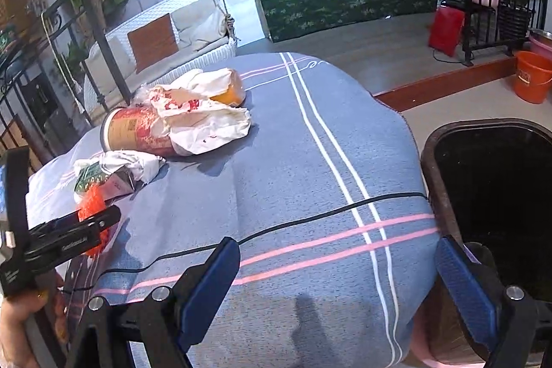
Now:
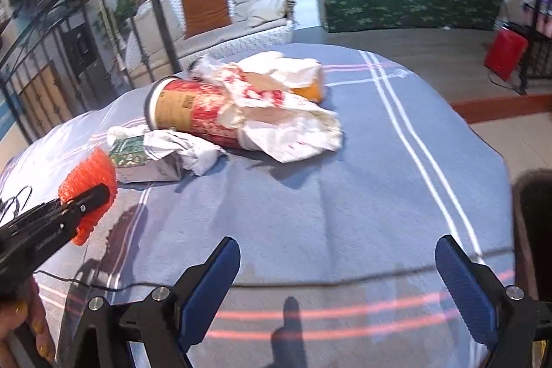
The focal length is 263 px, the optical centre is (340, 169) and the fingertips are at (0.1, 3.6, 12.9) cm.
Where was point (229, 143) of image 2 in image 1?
[168, 152]
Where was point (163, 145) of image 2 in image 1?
[115, 161]
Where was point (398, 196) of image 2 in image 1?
[295, 164]
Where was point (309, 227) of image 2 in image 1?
[224, 202]
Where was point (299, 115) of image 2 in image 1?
[211, 115]
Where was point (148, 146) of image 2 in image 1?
[103, 164]
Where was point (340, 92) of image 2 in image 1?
[258, 92]
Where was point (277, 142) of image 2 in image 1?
[194, 139]
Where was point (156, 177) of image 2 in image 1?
[115, 193]
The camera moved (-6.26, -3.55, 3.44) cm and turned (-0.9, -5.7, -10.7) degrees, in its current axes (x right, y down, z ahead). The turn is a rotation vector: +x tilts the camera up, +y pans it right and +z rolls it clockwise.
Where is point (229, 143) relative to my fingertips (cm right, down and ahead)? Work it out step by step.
Match in image 1: (168, 152)
Lens distortion: too large to triangulate
Depth: about 27.0 cm
Right of the camera: about -12.2 cm
Down from the camera: about -2.9 cm
From the fingertips = (right, down, depth) - fingertips = (-12.2, -2.9, 27.0) - (0.1, 3.6, 12.9) = (-12.3, -6.5, 14.1) cm
Is that point where the fingertips would close? no
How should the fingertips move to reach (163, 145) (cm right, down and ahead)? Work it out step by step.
Match in image 1: (115, 161)
Lens distortion: too large to triangulate
Depth: about 21.5 cm
Right of the camera: about -17.4 cm
Down from the camera: about -2.4 cm
From the fingertips = (right, down, depth) - fingertips = (-17.4, -2.4, 21.5) - (0.1, 3.6, 12.9) = (-17.5, -6.0, 8.6) cm
Is that point where the fingertips would close? no
